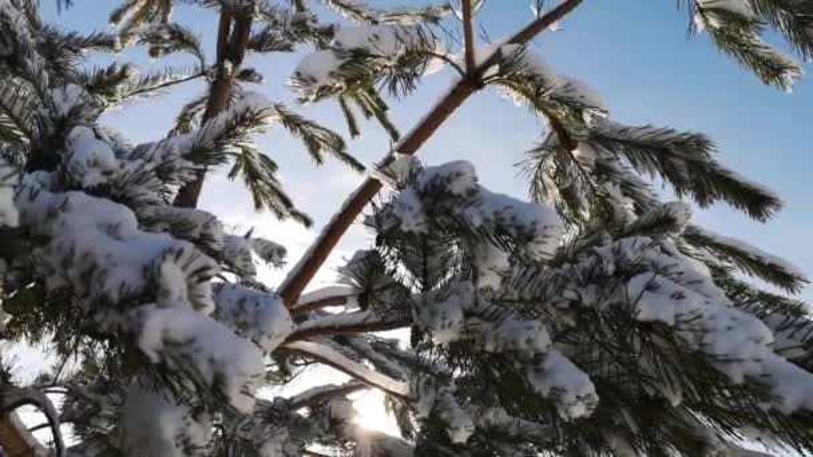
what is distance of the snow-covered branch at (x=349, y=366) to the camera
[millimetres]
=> Estimated at 1651 mm.
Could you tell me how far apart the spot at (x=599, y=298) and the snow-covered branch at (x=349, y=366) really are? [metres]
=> approx 0.685 m
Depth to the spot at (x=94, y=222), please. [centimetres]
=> That's 92.7 cm.
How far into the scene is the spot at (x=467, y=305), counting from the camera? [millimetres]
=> About 1098 mm.
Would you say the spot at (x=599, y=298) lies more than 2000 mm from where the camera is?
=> nope
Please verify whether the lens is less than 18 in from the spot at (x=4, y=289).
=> nope
